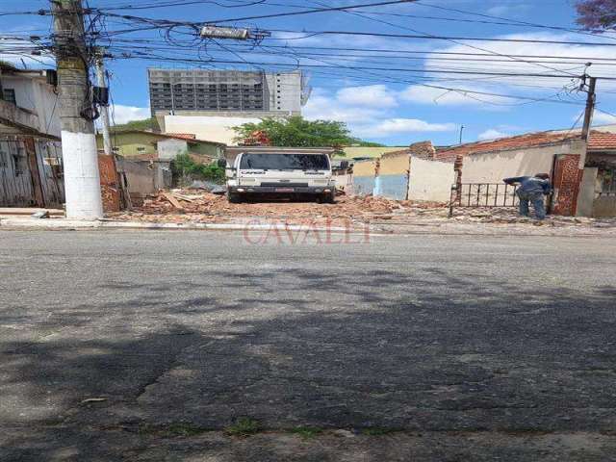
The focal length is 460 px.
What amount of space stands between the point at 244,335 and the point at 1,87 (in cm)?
2569

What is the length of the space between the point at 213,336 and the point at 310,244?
201 inches

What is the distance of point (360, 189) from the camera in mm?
31203

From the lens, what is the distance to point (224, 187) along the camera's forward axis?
26.1 metres

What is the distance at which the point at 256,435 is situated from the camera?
2.18m

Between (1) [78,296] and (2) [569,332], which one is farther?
(1) [78,296]

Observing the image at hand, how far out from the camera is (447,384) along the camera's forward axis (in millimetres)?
2729

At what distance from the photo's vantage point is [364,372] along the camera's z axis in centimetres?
287

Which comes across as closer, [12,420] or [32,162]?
[12,420]

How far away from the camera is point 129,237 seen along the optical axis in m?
9.26

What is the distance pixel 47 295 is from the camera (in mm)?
4520

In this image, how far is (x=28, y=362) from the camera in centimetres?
295

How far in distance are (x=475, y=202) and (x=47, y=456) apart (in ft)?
65.5

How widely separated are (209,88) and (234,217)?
35.3ft

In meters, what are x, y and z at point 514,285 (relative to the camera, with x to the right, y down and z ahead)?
(2.34, 0.62, 5.21)

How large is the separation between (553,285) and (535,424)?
3.41 m

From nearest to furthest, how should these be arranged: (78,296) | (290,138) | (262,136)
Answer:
1. (78,296)
2. (262,136)
3. (290,138)

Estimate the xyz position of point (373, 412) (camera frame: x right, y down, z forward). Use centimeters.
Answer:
(34, 95, 241)

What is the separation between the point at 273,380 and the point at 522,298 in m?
3.03

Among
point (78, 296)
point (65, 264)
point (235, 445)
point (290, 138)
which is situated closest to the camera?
point (235, 445)

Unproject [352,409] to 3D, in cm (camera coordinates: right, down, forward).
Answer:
(24, 94, 243)

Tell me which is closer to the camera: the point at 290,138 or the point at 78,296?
the point at 78,296

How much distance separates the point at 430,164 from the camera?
889 inches
